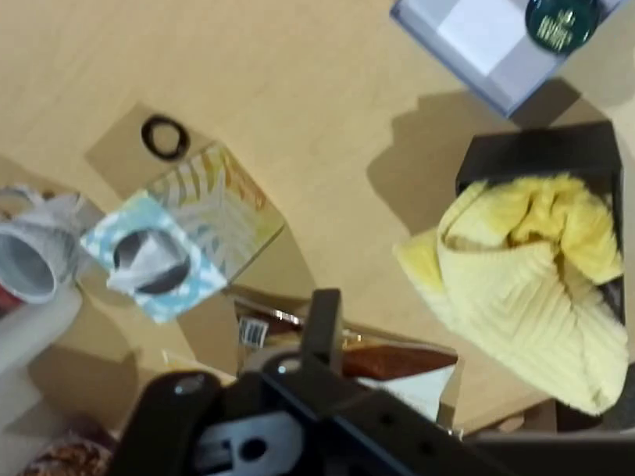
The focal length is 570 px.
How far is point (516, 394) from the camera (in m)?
0.671
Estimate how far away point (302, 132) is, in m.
0.573
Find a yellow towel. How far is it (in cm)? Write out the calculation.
Pixel: (515, 256)
Endpoints: (464, 191), (623, 382)
Span in the image = √((623 − 464)² + (382 − 191)²) = 249 px
Physical span ≈ 20.8 cm
Distance = focal length × physical span / span in the image = 570 × 20.8 / 249 = 47.6 cm
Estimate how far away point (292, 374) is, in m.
0.113
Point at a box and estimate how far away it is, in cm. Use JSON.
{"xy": [574, 151], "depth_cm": 45.0}
